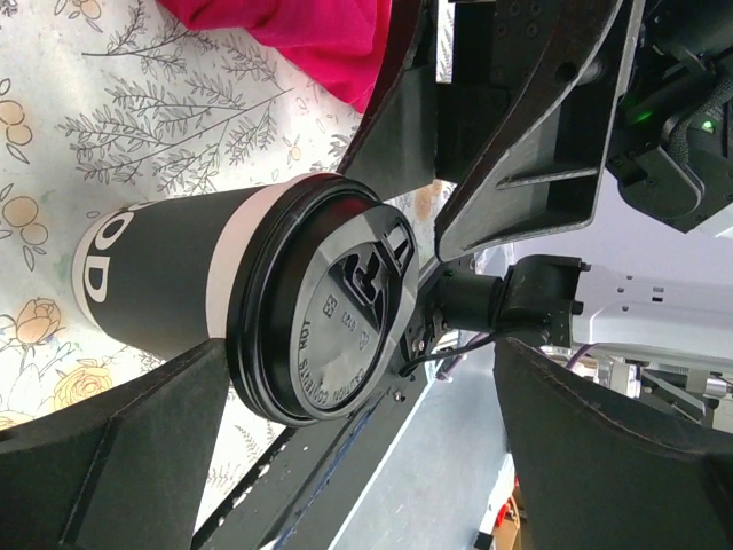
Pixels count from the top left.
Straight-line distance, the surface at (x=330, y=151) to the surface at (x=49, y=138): 19.6 centimeters.
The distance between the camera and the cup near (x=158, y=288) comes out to 16.8 centimeters.
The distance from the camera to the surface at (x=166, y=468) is 10.1 centimeters.
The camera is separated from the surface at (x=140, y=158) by 23.2 centimeters.
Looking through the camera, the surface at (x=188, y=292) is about 15.8 centimeters away.
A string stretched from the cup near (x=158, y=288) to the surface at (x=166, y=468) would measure 8.2 centimeters.
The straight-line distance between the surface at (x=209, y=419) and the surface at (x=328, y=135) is 26.9 centimeters.
